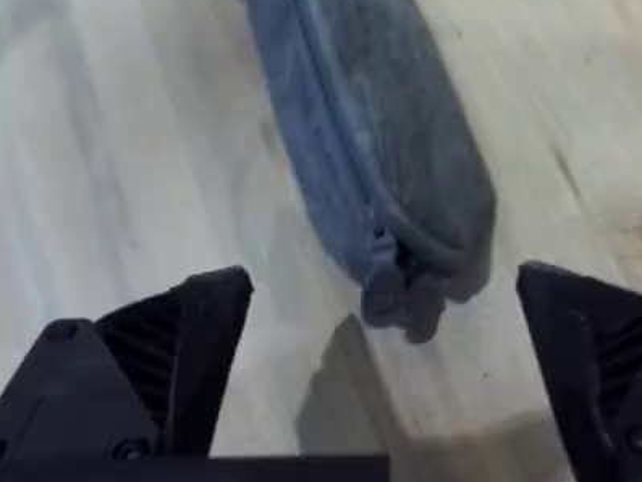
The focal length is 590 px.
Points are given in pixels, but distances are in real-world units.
How far is the spot at pixel column 515, row 117 to the spot at pixel column 343, row 125? A rough figure will do. Write numbers in words.
Four inches
Depth estimate for the spot at pixel column 421, row 384, please. A rough figure will do. Write numbers in words.
Eleven inches
How far is the spot at pixel column 202, row 269 from me, looking through this camera? A rough figure will do. Write numbers in words.
Thirteen inches
Identify the one closer to the camera: the spot at pixel column 207, row 63 or the spot at pixel column 515, row 117.
The spot at pixel column 515, row 117
The spot at pixel column 151, row 261 — depth? A rough figure will do. Write numbers in words.
Fourteen inches
what is distance of the spot at pixel column 343, row 125 to the camera
A rough figure will do. Write numbers in words.
Nine inches
How far off is the spot at pixel column 191, row 118 from whoever took this picture? A rough figure will do. Write numbers in words.
Fourteen inches
